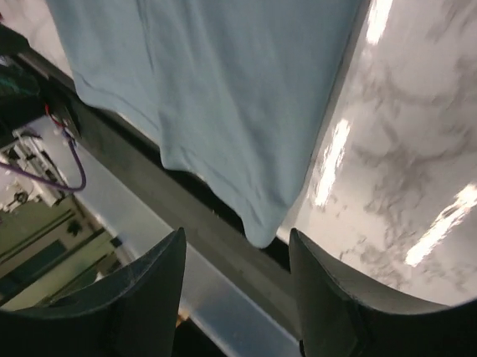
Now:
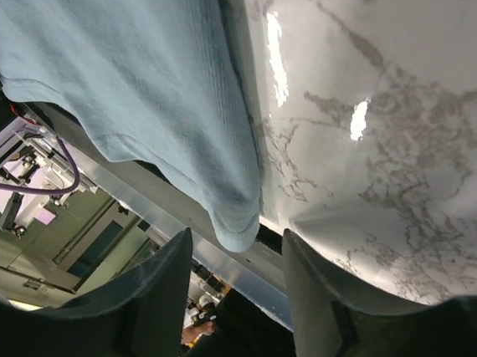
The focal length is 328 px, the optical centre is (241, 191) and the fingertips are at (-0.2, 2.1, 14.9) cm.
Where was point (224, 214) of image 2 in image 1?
[264, 212]
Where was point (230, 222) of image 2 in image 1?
[266, 220]
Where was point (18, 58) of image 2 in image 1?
[113, 74]
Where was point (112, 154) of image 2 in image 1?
[169, 162]
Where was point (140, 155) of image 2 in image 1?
[191, 166]
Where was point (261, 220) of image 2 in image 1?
[278, 231]
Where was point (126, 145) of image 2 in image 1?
[185, 156]
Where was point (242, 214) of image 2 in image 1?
[277, 215]
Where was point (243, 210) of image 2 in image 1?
[280, 212]
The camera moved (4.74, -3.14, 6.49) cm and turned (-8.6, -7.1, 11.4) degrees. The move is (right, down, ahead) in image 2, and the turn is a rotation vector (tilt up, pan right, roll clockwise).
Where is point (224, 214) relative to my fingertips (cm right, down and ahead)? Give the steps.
Match in image 1: (264, 212)
Lens distortion: small
With the camera's turn undone = (264, 212) rotated by (8.6, 7.1, -11.4) degrees = (304, 154)
Shift in x = 304 - 224 = 80 px
Pixels from centre = 304 - 241 = 63 px
Depth = (focal length × move right - pixels from centre × move ahead) / shift = (328 × 4.74 - 63 × 6.49) / 80 = (1554.72 - 408.87) / 80 = 1145.85 / 80 = 14.3 cm
Right of the camera = (x - centre x) × depth / focal length = (224 - 241) × 14.3 / 328 = -0.7 cm
Down from the camera = (y - centre y) × depth / focal length = (214 - 191) × 14.3 / 328 = 1.0 cm
From the fingertips = (right, down, depth) - fingertips = (-0.7, 1.0, 14.3) - (-0.2, 2.1, 14.9) = (-0.5, -1.1, -0.6) cm
Is that point where the fingertips would close? maybe
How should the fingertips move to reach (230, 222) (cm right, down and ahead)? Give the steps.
Match in image 1: (266, 220)
Lens distortion: small
With the camera's turn undone = (266, 220) rotated by (8.6, 7.1, -11.4) degrees = (308, 161)
Shift in x = 308 - 230 = 78 px
Pixels from centre = 308 - 241 = 67 px
Depth = (focal length × move right - pixels from centre × move ahead) / shift = (328 × 4.74 - 67 × 6.49) / 78 = (1554.72 - 434.83) / 78 = 1119.89 / 78 = 14.4 cm
Right of the camera = (x - centre x) × depth / focal length = (230 - 241) × 14.4 / 328 = -0.5 cm
Down from the camera = (y - centre y) × depth / focal length = (222 - 191) × 14.4 / 328 = 1.4 cm
From the fingertips = (right, down, depth) - fingertips = (-0.5, 1.4, 14.4) - (-0.2, 2.1, 14.9) = (-0.3, -0.7, -0.5) cm
Is that point where the fingertips would close? yes
